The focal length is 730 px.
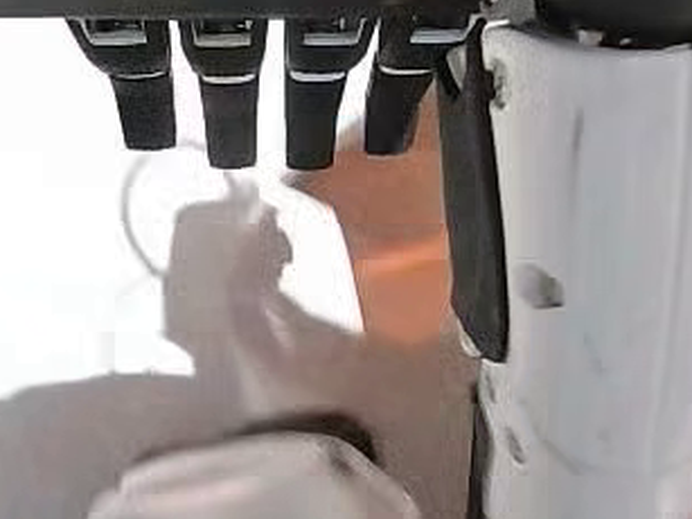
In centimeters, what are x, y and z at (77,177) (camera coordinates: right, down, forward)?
(-20.6, -6.3, 54.3)

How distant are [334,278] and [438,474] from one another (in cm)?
16.2

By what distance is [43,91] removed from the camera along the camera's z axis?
0.55m

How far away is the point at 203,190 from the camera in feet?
1.84

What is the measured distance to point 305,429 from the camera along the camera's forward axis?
54.6 centimetres

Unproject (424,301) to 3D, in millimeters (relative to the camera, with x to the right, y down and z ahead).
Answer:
(60, 32, 582)

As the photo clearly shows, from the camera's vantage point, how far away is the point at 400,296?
22.78 inches

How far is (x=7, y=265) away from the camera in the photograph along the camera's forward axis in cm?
52.2

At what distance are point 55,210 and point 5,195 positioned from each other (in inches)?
1.51

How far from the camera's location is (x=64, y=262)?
1.740ft

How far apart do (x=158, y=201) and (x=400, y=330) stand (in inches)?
8.29

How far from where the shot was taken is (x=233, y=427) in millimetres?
536

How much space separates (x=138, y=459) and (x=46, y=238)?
17.5 centimetres

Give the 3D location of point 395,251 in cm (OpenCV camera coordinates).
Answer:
(3.8, -0.7, 58.5)

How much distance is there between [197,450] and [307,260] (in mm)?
161

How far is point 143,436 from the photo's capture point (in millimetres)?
523

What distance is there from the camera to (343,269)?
0.57 metres
